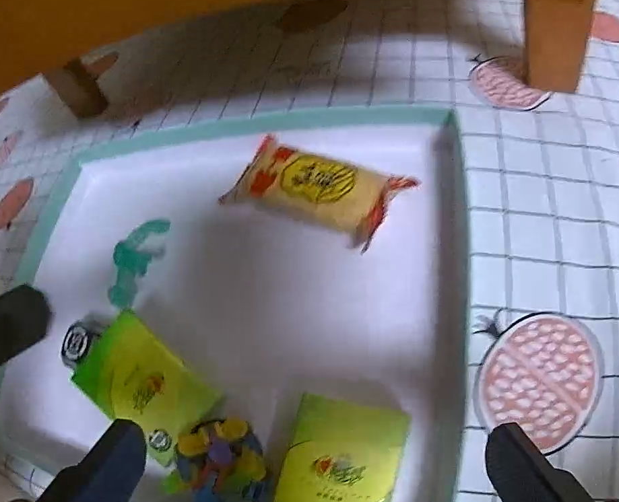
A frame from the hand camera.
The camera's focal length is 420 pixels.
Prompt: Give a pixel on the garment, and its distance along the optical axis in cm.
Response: garment not found

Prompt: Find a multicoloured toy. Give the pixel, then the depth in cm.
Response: (220, 463), 15.7 centimetres

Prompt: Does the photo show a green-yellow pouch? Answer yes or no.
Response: yes

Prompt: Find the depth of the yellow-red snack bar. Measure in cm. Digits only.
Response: 22.2

